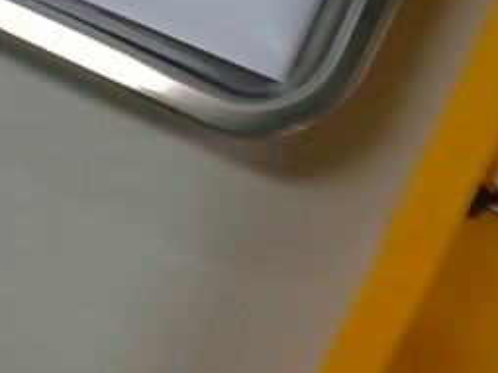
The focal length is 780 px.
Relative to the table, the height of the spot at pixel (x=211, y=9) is 0 cm.
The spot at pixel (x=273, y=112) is 2 cm above the table.
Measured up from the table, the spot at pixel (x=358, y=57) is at 2 cm.
